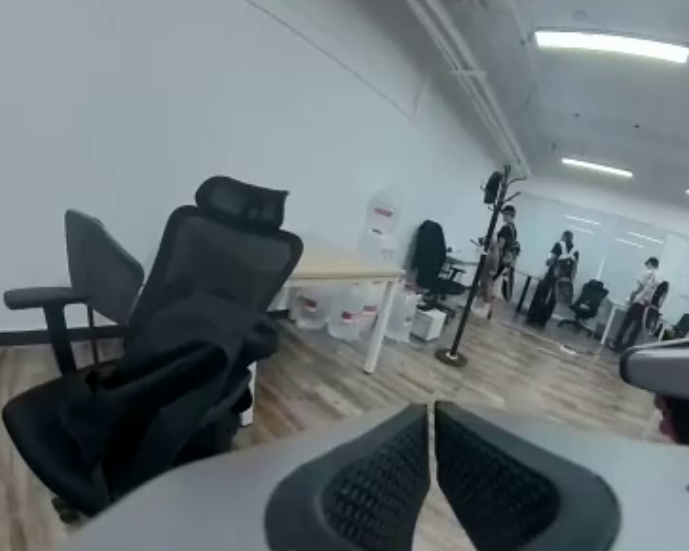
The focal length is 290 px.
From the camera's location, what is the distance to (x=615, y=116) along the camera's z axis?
8.688ft

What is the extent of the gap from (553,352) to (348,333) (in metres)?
2.473

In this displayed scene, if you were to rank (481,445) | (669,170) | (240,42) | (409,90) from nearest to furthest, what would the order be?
(481,445) < (240,42) < (409,90) < (669,170)

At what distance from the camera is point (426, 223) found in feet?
10.973

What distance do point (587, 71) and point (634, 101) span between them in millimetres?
884

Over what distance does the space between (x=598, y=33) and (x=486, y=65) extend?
197.4 cm

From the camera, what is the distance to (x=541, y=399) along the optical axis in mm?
1803

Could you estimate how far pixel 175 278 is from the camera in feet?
3.130

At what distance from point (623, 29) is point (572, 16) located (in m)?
0.509

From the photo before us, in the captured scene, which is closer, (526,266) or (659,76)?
(659,76)

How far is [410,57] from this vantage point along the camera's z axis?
7.730ft

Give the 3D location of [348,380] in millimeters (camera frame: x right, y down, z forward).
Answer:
(7, 671, 1806)

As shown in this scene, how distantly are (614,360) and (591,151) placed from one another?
3911 millimetres

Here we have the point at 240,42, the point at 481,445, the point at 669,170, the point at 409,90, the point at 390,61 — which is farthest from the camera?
the point at 669,170

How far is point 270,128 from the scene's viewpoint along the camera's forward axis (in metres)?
1.859

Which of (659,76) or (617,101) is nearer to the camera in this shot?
(659,76)

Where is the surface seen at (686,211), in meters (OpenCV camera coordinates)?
(5.910, -1.077, 2.688)

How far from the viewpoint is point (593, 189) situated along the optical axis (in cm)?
382.5

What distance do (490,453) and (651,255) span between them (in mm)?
6059

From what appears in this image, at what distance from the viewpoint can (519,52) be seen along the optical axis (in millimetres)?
2429

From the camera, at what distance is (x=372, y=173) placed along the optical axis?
2.636m

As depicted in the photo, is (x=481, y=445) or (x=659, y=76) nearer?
(x=481, y=445)

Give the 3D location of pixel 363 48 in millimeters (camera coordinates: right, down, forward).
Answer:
(58, -1885, 2009)
